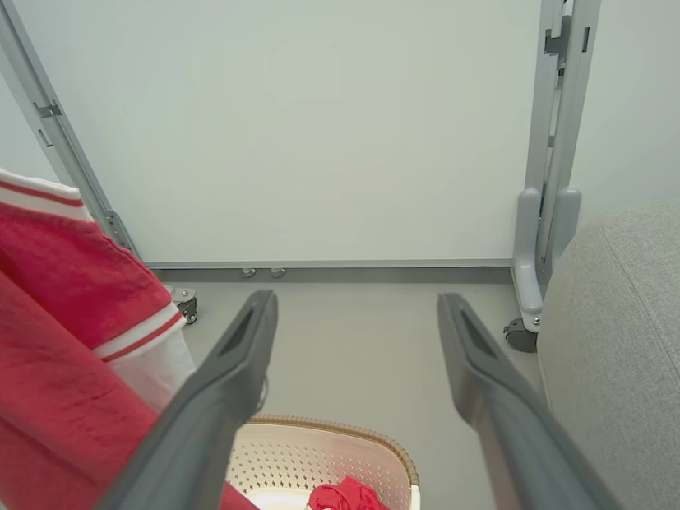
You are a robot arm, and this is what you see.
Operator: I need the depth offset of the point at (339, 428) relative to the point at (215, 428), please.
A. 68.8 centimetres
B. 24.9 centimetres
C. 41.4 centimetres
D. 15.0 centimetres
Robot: C
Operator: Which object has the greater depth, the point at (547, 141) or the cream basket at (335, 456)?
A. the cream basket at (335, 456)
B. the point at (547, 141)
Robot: B
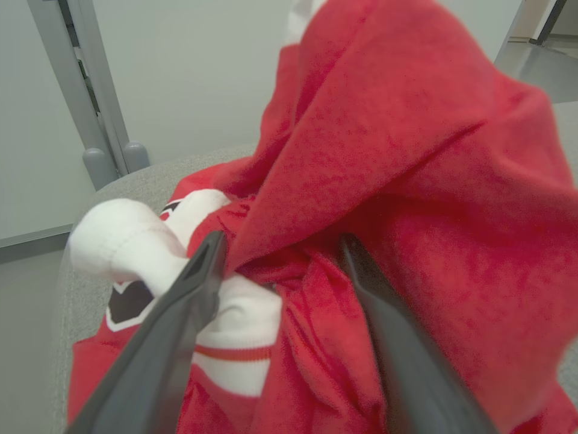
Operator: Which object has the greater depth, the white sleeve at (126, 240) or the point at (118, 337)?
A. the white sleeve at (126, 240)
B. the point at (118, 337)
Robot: B
